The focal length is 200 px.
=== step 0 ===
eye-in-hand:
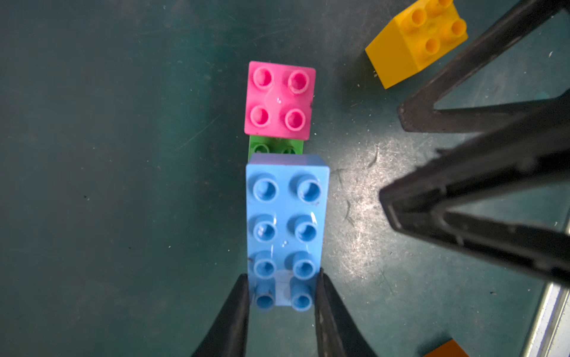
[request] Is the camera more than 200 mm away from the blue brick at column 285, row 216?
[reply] No
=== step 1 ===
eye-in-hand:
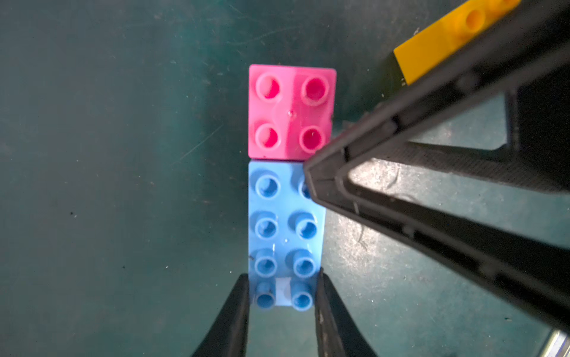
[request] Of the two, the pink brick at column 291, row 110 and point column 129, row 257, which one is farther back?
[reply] Point column 129, row 257
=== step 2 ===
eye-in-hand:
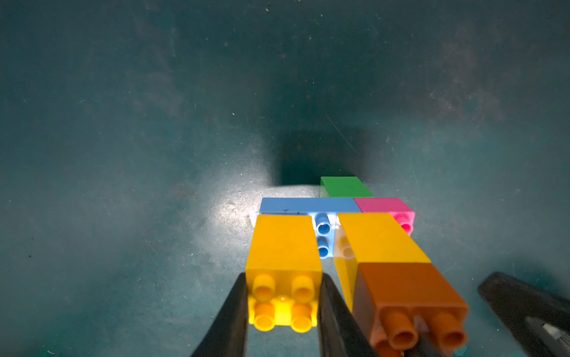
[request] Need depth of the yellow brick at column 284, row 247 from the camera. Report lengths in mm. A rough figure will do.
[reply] 91 mm
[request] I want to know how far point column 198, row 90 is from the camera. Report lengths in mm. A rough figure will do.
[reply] 150 mm
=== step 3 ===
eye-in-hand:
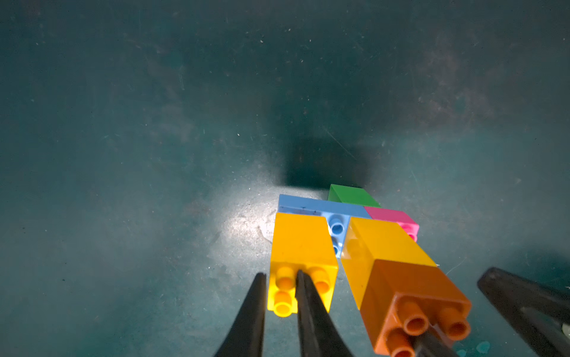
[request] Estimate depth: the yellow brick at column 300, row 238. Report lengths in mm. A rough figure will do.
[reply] 106 mm
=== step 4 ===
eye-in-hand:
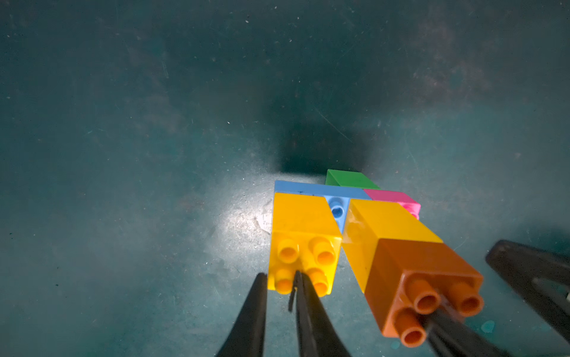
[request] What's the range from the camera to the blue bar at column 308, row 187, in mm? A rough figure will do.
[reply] 134 mm
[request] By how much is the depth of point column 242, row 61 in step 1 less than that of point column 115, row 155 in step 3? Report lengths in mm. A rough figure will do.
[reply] 60 mm
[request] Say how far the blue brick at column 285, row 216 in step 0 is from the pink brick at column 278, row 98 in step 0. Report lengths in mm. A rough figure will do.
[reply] 49 mm
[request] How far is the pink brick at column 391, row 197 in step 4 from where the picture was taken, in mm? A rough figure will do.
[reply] 131 mm
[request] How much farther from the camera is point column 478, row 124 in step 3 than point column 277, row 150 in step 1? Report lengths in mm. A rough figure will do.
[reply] 85 mm
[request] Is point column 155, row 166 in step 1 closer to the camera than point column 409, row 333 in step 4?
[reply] No
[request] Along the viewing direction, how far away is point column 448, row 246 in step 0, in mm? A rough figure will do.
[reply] 62 mm
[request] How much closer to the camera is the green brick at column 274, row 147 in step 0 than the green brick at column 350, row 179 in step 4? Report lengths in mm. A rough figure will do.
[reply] 42 mm
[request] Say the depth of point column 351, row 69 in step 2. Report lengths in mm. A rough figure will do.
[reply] 146 mm
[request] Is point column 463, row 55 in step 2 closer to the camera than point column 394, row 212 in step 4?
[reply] No
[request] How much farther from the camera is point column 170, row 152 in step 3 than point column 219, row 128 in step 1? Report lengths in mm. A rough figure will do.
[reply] 51 mm
